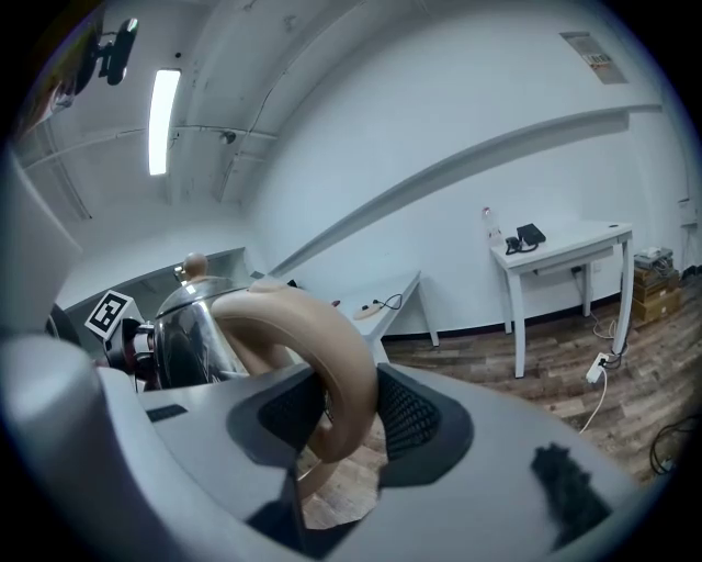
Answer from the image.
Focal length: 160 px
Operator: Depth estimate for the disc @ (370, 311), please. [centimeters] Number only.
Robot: 78.1
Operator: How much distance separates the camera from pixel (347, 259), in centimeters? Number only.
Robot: 181.0
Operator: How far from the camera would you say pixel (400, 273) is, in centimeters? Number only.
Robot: 151.3
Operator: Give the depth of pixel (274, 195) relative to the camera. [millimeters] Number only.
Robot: 1988
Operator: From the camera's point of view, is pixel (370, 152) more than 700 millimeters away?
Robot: yes
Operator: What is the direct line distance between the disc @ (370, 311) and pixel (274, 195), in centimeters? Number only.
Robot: 210.1
